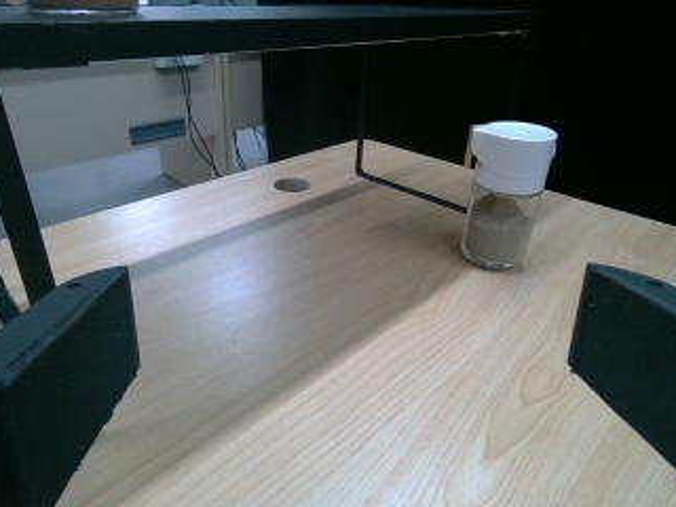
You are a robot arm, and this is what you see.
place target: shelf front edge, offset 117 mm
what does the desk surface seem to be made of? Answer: wood or wood-look laminate
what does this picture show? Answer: A gripper's two dark fingers over a light wood-grain desk, with a white-capped shaker of powder near a black raised shelf.
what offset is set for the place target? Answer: The offset is set to 117 mm.
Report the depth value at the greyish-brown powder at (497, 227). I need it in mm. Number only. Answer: 518
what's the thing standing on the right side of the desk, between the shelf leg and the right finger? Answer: It's a clear shaker bottle with a white lid and powder inside.
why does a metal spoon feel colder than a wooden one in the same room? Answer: Metal conducts heat away from your hand faster than wood does.
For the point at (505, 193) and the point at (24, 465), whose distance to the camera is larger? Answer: point at (505, 193)
